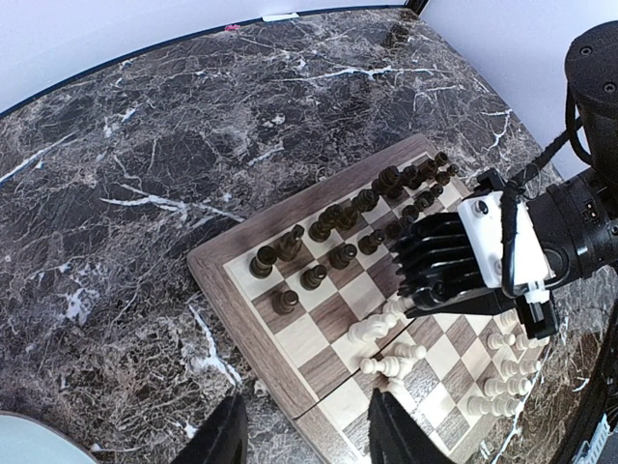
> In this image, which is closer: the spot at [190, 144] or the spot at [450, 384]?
The spot at [450, 384]
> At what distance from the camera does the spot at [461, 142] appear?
16.1in
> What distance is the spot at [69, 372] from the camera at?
7.7in
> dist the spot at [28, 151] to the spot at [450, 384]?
17.9in
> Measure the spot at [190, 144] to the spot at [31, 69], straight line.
9.1in
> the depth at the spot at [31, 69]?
10.2in
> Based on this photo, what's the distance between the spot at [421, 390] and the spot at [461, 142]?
12.9in
